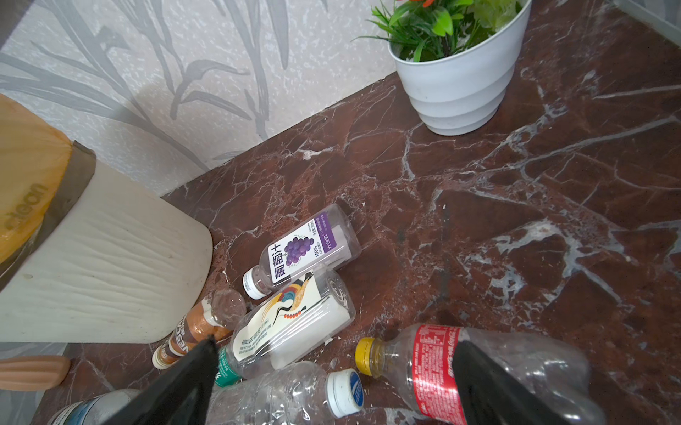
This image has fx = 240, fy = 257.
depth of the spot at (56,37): 39.7 cm
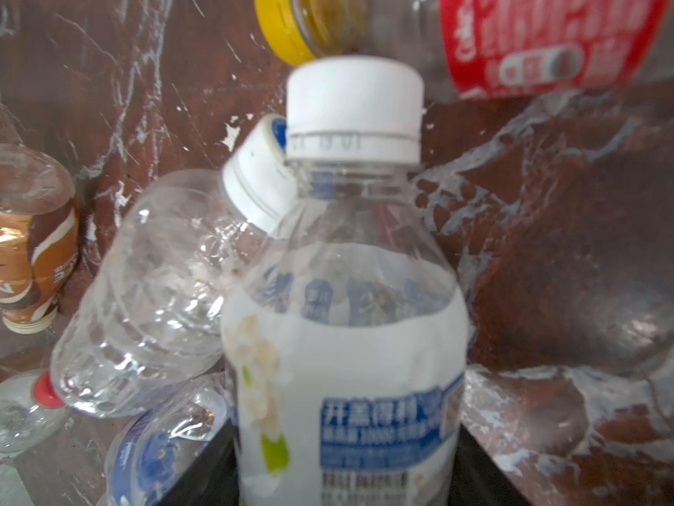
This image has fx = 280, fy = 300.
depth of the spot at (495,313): 10.1 cm
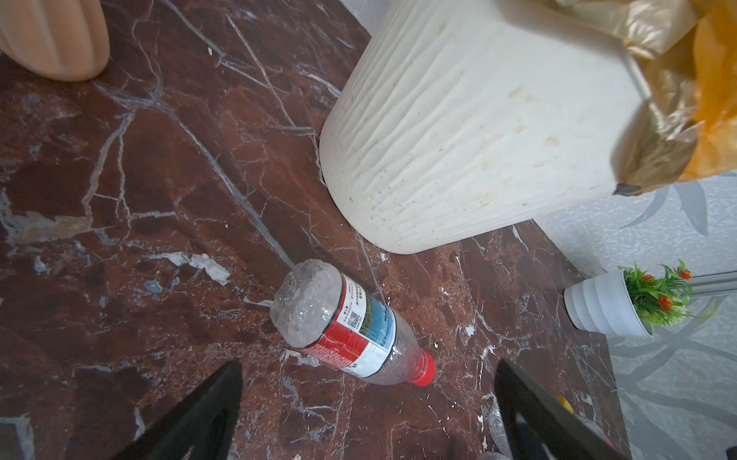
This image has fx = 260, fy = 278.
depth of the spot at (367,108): 22.3 cm
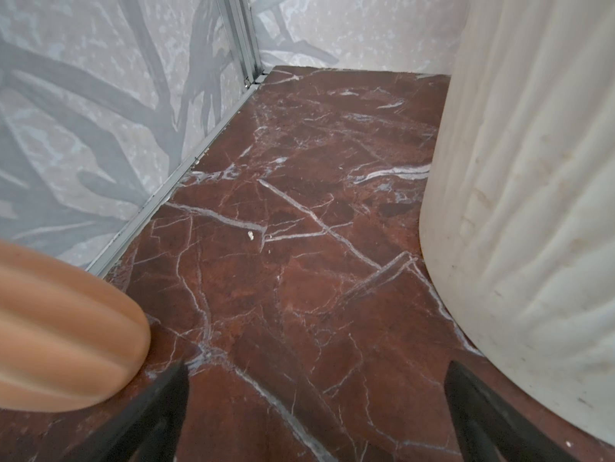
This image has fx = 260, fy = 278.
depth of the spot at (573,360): 9.5 cm
